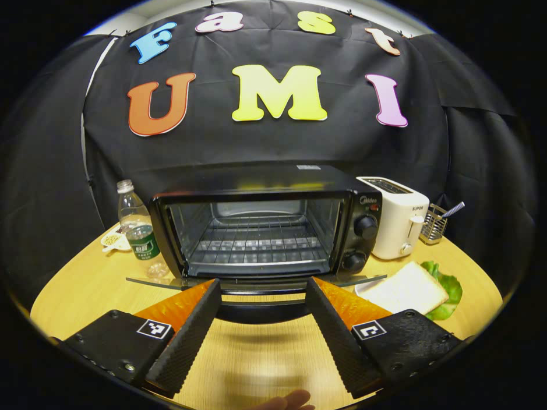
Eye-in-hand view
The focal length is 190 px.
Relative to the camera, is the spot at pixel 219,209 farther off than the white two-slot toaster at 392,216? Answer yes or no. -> yes
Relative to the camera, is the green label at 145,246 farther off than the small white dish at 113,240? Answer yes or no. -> no
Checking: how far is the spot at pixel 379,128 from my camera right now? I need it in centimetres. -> Around 56.7 centimetres.
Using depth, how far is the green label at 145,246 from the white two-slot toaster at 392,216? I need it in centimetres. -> About 44.9 centimetres, straight-line.
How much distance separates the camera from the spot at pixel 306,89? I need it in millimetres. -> Roughly 528 millimetres from the viewpoint.
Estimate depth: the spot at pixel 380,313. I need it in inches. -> Roughly 3.1 inches.
